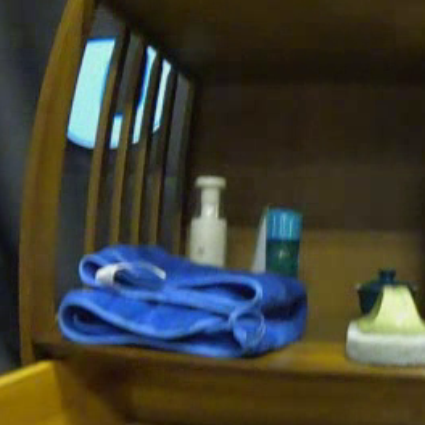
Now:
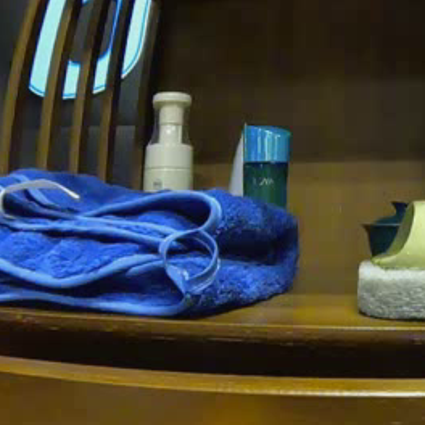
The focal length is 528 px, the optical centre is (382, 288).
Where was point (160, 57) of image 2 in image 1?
[194, 133]
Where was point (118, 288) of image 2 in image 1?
[198, 339]
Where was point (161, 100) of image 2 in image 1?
[204, 183]
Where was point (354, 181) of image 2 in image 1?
[349, 247]
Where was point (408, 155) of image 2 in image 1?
[391, 227]
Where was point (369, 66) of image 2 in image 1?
[364, 152]
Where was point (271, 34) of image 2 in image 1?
[285, 120]
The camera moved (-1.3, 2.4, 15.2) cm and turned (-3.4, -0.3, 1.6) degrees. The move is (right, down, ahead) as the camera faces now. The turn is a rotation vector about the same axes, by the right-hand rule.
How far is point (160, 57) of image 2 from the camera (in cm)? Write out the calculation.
Match in image 1: (194, 133)
Lens distortion: too large to triangulate
Depth by eye ≈ 51.5 cm
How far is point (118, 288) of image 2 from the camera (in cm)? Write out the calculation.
Match in image 1: (198, 339)
Lens distortion: too large to triangulate
Depth by eye ≈ 21.1 cm
